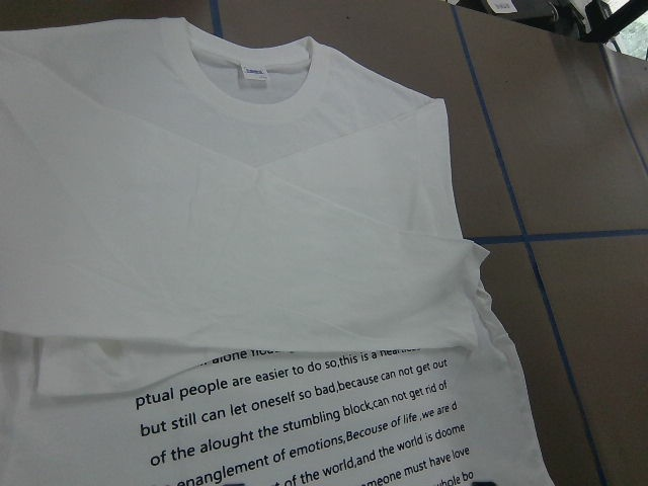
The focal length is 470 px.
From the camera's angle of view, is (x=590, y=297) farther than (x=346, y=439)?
Yes

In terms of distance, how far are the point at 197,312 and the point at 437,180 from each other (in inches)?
13.71

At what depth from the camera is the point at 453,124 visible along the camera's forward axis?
0.66m

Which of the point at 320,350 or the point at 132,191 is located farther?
the point at 320,350

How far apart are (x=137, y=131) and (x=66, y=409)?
0.809ft

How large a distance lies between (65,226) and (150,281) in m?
0.08

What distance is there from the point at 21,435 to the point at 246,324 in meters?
0.18

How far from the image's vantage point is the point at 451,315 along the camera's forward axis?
53.2 cm

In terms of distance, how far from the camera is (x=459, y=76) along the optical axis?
0.70 metres

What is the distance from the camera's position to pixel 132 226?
407mm

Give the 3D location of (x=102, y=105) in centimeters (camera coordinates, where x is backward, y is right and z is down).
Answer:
(-43.2, -20.3, -12.9)

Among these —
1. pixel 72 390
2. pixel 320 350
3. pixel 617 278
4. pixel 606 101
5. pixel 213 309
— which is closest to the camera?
pixel 72 390

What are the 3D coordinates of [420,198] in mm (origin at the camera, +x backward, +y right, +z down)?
(-574, 117, -57)

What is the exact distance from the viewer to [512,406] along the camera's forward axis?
537 mm

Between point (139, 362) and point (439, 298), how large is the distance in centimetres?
32.1

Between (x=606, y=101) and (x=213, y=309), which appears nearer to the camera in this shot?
(x=213, y=309)

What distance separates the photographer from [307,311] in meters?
0.46

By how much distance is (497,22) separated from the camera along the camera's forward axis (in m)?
0.81

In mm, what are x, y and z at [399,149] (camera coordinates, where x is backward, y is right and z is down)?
(-589, 94, -121)

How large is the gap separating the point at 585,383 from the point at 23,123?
691 mm

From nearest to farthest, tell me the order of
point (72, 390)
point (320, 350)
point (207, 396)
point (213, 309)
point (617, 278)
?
1. point (72, 390)
2. point (207, 396)
3. point (213, 309)
4. point (320, 350)
5. point (617, 278)

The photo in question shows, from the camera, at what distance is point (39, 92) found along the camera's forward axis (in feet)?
1.34

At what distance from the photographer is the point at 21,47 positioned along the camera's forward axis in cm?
41.6
